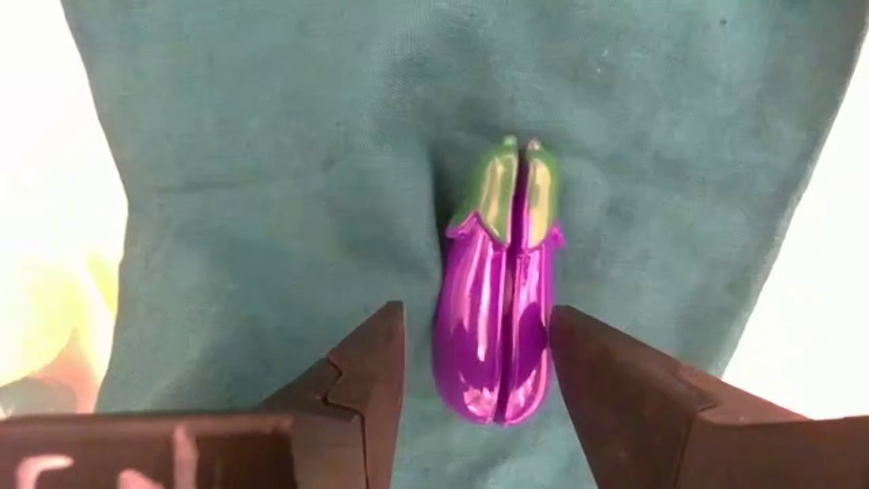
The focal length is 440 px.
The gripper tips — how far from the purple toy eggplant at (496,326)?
7 mm.
